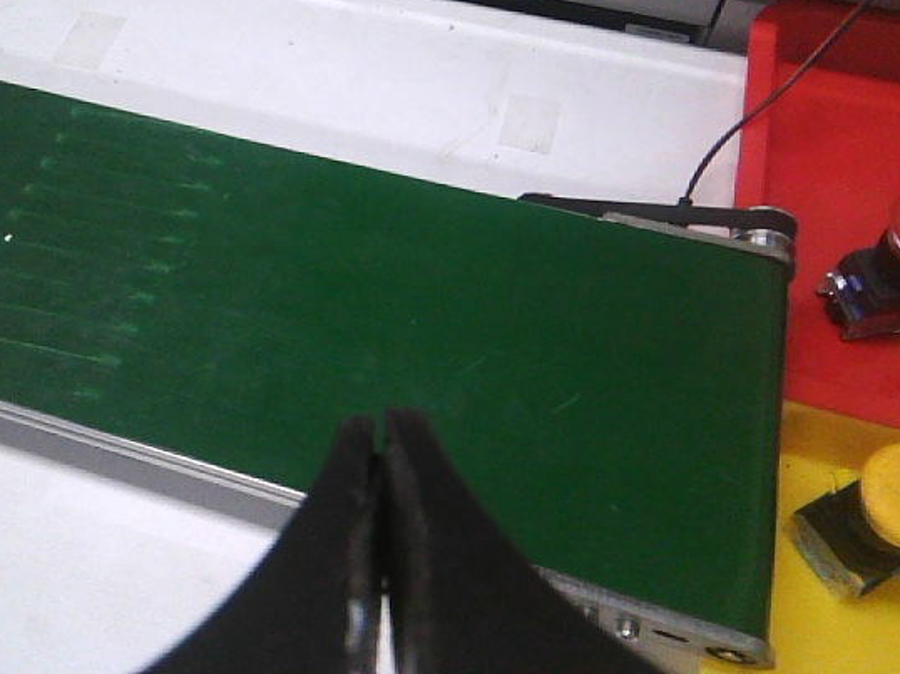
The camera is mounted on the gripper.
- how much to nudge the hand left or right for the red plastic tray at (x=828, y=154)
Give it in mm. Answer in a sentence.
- The sideways correction needed to align the end effector with the red plastic tray at (x=828, y=154) is 243 millimeters right.
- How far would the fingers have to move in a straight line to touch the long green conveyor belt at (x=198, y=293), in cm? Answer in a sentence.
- The distance from the fingertips to the long green conveyor belt at (x=198, y=293) is 23.4 centimeters.
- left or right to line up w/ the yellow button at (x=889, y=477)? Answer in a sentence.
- The yellow button at (x=889, y=477) lies to the gripper's right.
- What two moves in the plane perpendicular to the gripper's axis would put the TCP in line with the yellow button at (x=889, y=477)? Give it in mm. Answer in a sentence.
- To center the yellow button at (x=889, y=477) on the tool axis, the gripper moves 173 millimeters right and 99 millimeters down.
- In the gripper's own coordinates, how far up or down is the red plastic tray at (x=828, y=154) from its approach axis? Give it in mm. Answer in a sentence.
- The gripper's vertical error to the red plastic tray at (x=828, y=154), expressed in its own frame, is 35 millimeters down.
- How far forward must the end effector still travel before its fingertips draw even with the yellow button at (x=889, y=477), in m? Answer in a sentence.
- To be level with the yellow button at (x=889, y=477), the gripper must still advance 0.136 meters.
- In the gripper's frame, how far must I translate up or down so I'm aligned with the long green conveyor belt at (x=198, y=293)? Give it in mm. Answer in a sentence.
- In the tool frame, the vertical correction needed to align with the long green conveyor belt at (x=198, y=293) is 62 millimeters down.
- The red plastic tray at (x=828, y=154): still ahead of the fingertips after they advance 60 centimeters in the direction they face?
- nope
